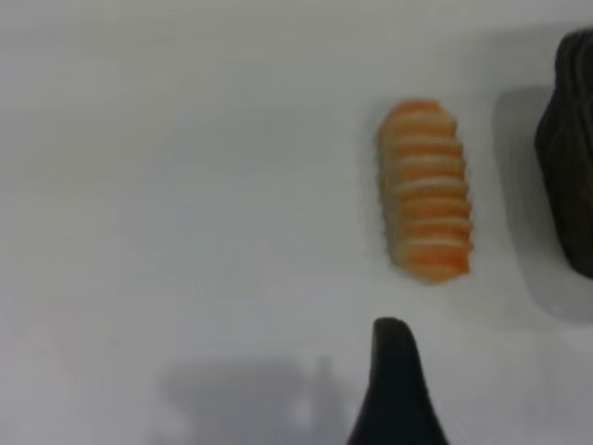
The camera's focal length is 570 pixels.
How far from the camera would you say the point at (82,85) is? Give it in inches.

18.6 in

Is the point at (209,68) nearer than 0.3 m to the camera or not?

no

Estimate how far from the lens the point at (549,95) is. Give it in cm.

50.5 cm

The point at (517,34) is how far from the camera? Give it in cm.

52.1 cm

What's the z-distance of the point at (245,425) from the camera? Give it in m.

0.403 m

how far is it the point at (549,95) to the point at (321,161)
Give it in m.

0.214 m

